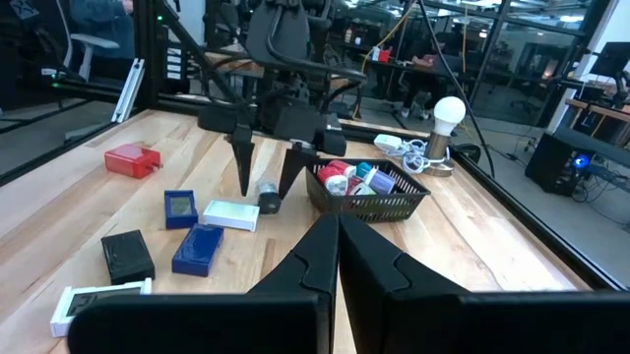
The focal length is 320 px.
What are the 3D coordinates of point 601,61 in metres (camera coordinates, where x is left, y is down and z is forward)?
(-3.160, -1.280, 3.488)

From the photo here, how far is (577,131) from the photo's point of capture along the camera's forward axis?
3.257 meters

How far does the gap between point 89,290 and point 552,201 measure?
357.1 cm

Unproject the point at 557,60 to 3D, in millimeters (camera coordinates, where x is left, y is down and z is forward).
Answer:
(-3020, -1458, 3934)

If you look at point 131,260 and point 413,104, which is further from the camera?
point 413,104

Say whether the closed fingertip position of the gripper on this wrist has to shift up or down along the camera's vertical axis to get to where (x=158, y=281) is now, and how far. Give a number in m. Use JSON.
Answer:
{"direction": "down", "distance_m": 0.077}

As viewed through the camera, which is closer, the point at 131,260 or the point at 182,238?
the point at 131,260

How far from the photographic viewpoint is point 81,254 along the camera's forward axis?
30.5 cm

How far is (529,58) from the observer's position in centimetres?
401.8

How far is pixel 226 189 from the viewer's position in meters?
0.462

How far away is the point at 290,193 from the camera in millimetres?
487

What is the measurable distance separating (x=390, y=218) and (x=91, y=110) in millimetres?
3555

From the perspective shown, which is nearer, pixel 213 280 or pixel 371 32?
pixel 213 280

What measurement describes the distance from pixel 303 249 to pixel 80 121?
11.198 ft

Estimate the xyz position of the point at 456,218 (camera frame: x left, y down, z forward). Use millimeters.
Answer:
(-222, 64, 500)

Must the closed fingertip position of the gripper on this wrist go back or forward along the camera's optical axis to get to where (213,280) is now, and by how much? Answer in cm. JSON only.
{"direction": "forward", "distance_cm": 19.5}

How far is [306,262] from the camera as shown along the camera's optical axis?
0.070m

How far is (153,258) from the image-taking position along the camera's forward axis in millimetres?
317

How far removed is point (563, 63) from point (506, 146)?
1195mm

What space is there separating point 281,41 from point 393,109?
427.3 centimetres

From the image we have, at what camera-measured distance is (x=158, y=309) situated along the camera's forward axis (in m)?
0.034

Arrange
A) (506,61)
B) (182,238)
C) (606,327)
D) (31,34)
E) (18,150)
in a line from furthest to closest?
1. (506,61)
2. (18,150)
3. (31,34)
4. (182,238)
5. (606,327)

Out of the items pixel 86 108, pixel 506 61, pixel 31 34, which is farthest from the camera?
pixel 506 61

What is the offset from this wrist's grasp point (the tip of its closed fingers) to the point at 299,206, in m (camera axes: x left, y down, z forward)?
(0.031, 0.023, 0.346)

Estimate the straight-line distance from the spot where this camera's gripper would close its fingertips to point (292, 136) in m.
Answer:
0.258

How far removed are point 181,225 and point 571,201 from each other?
369.0 cm

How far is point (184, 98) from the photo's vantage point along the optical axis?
0.762m
